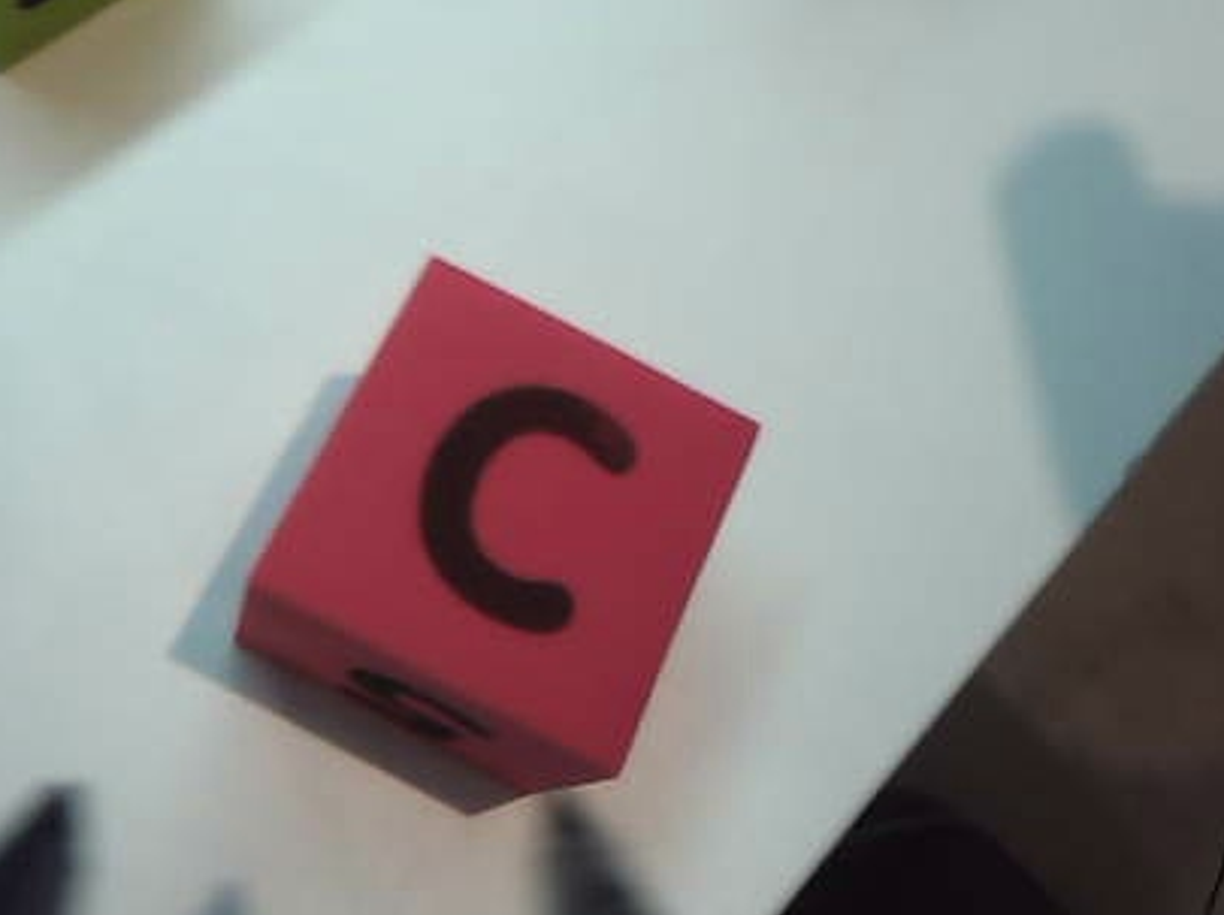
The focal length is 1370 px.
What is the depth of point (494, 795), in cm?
20.7
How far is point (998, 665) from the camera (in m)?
0.991
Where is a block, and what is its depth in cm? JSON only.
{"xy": [482, 560], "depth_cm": 17.0}
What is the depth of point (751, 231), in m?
0.254
